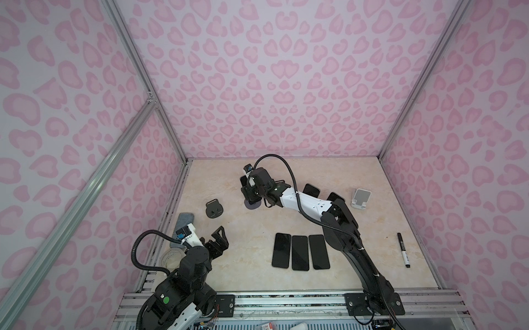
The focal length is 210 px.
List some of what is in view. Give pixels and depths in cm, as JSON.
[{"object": "front left black phone", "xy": [300, 243], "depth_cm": 89.0}, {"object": "front centre white phone", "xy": [320, 259], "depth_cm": 84.8}, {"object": "back left round stand", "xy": [255, 205], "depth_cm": 100.7}, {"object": "aluminium base rail", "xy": [265, 305], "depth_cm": 76.3}, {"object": "front left round stand", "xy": [213, 209], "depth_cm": 96.1}]
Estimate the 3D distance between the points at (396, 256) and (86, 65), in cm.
130.4
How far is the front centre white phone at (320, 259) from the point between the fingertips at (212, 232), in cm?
44.7
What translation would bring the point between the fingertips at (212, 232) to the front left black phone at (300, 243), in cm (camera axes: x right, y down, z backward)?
33.4, 8.7, -15.0
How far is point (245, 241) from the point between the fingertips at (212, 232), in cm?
21.3
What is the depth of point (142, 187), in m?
0.894
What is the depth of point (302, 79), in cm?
91.6
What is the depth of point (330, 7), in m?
0.732
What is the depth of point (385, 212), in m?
1.004
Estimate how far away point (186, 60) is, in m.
0.847
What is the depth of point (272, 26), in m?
0.774
